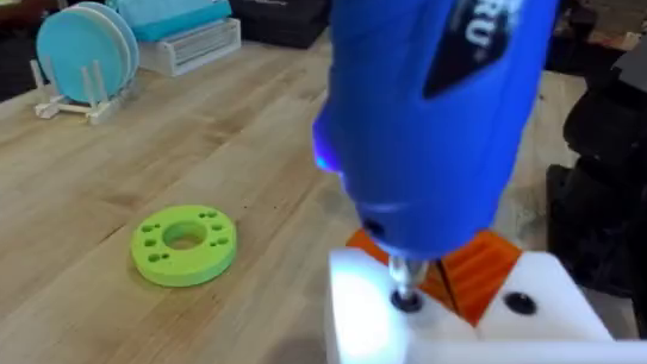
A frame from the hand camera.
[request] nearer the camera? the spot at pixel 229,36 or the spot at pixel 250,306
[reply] the spot at pixel 250,306
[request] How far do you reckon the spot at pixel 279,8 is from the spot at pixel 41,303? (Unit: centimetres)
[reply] ~71.2 cm
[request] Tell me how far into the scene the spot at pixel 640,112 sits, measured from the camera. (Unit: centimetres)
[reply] ~35.9 cm
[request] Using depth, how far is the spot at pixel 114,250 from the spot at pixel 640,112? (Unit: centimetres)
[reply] ~46.3 cm
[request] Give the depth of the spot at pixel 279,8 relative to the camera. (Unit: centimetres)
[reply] ~87.5 cm
